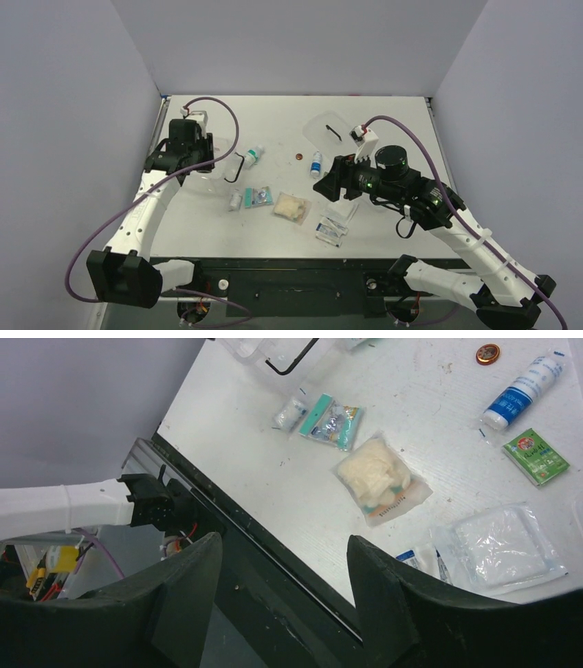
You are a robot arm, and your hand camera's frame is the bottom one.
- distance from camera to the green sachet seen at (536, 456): 33.0 centimetres
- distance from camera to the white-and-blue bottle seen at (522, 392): 33.7 centimetres
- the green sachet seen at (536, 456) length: 5.7 centimetres
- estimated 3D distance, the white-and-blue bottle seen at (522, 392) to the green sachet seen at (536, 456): 7.4 centimetres
